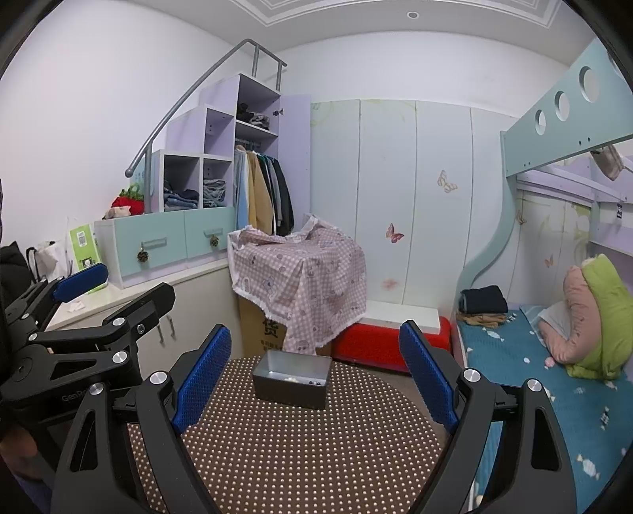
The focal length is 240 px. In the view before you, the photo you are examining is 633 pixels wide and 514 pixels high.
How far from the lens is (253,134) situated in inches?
61.32

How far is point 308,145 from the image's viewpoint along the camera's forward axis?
1656 mm

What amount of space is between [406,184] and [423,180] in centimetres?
12.2

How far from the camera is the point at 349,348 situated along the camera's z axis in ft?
5.011

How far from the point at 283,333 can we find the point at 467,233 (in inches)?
51.79

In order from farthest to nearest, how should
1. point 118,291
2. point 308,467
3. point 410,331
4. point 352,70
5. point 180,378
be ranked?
1. point 352,70
2. point 118,291
3. point 308,467
4. point 410,331
5. point 180,378

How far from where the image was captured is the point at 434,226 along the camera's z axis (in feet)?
4.855

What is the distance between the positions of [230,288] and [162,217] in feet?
1.757

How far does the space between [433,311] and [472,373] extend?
66.60 inches

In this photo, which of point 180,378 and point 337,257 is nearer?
point 180,378

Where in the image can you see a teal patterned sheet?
(554, 380)

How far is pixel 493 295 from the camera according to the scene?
1201mm

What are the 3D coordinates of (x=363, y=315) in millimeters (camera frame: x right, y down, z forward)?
(329, 324, 1502)

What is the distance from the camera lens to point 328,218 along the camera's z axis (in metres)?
1.777

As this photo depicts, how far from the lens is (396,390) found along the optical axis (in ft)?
1.487

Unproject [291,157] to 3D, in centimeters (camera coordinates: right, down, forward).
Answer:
(-15.0, -79.2, 171.3)

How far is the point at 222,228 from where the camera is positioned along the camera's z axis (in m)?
1.314

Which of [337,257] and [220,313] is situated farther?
[337,257]
